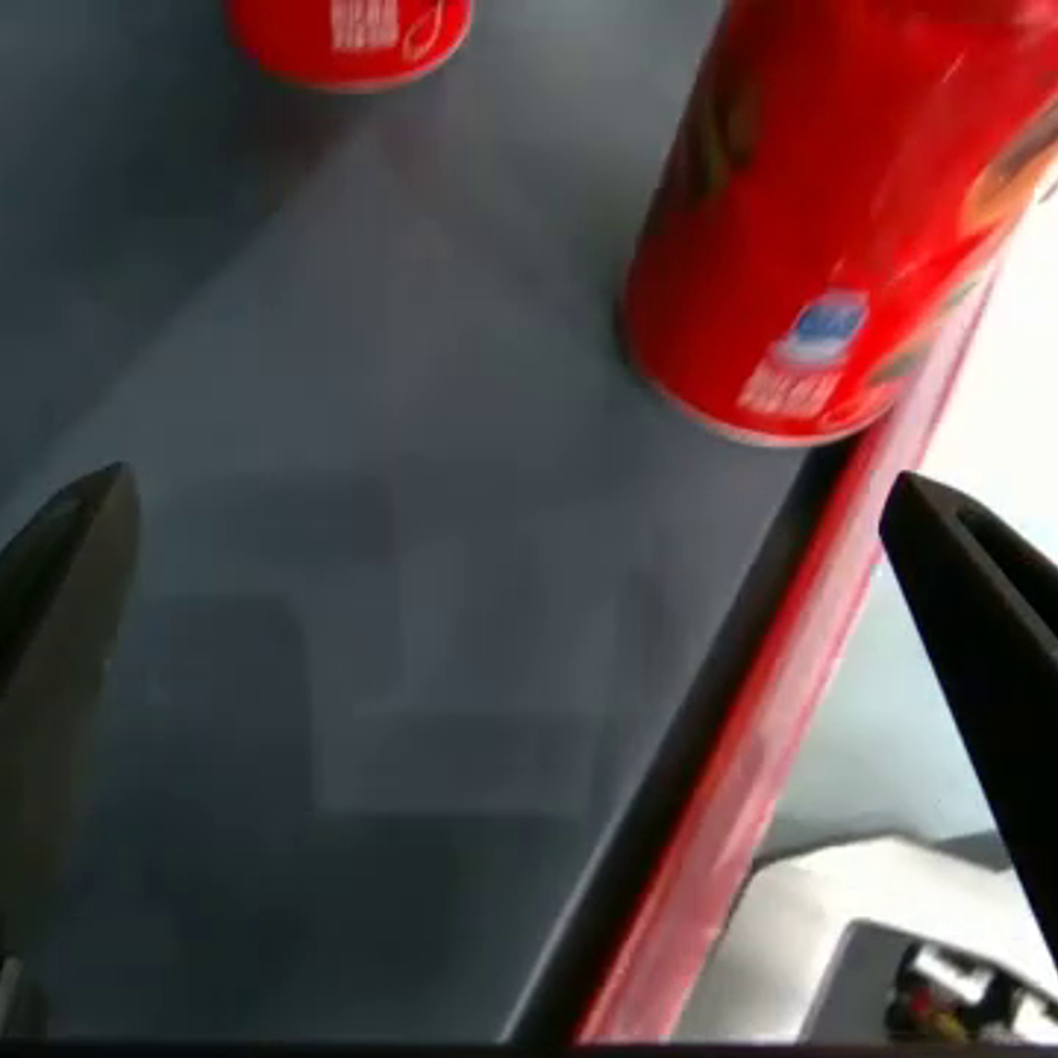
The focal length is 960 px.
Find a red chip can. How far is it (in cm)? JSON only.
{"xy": [345, 45], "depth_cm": 22.8}
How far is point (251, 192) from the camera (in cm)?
22.4
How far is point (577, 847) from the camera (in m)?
0.171
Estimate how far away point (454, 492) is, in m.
0.194
